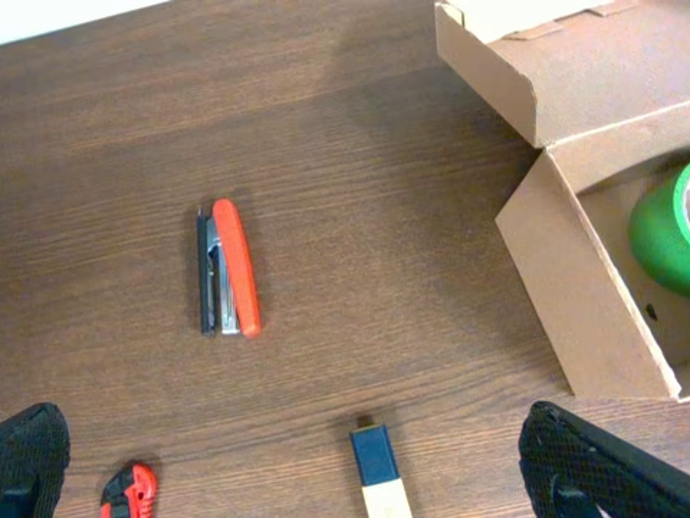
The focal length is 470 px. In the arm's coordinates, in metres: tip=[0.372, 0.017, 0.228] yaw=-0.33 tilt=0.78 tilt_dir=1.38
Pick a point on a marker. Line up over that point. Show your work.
Marker: at (381, 482)
Where the gripper would land: (345, 418)
Offset right in the image ≈ 0.022 m
Offset up in the image ≈ -0.038 m
Image right, in the arm's axes = (cos(yaw), sin(yaw)) = (cos(-0.33), sin(-0.33)) = (0.946, -0.324)
Image up, in the arm's axes = (-sin(yaw), cos(yaw)) = (0.324, 0.946)
Move = offset right · image right + offset up · image up = 0.022 · (0.946, -0.324) + (-0.038) · (0.324, 0.946) = (0.008, -0.043) m
Goal = tip + move = (0.372, 0.017) + (0.008, -0.043) = (0.380, -0.026) m
Length of the move = √(0.008² + (-0.043)²) = 0.044 m
Lined up to begin with (within 0.02 m)? 0.044 ≥ 0.02, so no
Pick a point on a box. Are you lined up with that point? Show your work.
Box: at (621, 87)
Where the gripper would land: (345, 418)
Offset right in the image ≈ 0.171 m
Offset up in the image ≈ 0.186 m
Image right, in the arm's axes = (cos(yaw), sin(yaw)) = (cos(-0.33), sin(-0.33)) = (0.946, -0.324)
Image up, in the arm's axes = (-sin(yaw), cos(yaw)) = (0.324, 0.946)
Move = offset right · image right + offset up · image up = 0.171 · (0.946, -0.324) + 0.186 · (0.324, 0.946) = (0.222, 0.121) m
Goal = tip + move = (0.372, 0.017) + (0.222, 0.121) = (0.594, 0.138) m
Length of the move = √(0.222² + 0.121²) = 0.253 m
Lined up (within 0.02 m)? 0.253 ≥ 0.02, so no
